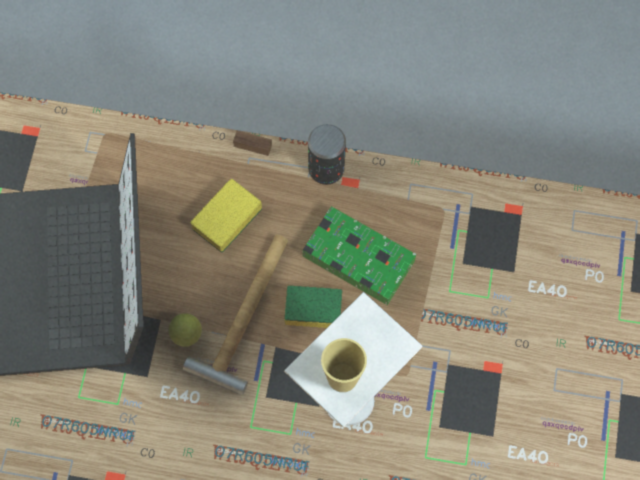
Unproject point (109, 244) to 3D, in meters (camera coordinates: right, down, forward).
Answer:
(-0.371, 0.008, 2.266)

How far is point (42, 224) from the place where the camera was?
228.0 cm

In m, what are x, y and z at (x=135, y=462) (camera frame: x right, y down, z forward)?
(-0.308, 0.371, 2.142)

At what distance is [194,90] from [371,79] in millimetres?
440

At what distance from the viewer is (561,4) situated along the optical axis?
3.276 meters

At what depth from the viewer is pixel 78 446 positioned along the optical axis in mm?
2151

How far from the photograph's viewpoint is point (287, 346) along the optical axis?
7.266 feet

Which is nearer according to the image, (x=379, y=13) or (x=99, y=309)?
(x=99, y=309)

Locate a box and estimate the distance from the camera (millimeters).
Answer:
(359, 255), 2234 millimeters

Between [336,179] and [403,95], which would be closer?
[336,179]

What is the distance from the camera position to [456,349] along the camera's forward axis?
221.5 centimetres

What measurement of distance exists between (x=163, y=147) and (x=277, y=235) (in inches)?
10.98

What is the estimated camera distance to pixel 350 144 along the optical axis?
10.277 ft

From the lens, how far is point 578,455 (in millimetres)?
2150

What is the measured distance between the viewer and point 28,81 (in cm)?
318.9

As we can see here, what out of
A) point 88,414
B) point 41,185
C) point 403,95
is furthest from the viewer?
point 403,95

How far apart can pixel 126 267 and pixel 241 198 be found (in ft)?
0.807

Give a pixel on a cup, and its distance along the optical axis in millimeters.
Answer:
[343,364], 1924 millimeters

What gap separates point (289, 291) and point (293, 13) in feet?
4.069
